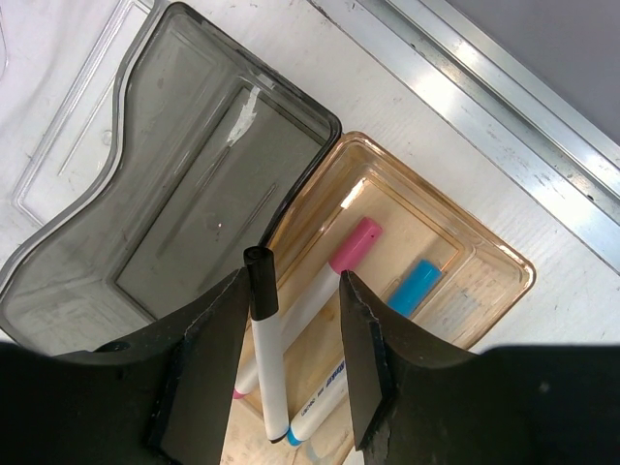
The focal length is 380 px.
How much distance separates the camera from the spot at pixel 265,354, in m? 0.169 metres
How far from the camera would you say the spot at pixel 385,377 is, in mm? 66 millimetres
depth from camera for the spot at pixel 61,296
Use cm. 19.9 centimetres
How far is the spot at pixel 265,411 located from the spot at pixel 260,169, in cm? 12.6 centimetres
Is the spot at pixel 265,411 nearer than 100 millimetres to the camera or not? no
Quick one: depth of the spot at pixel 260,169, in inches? 8.0 inches
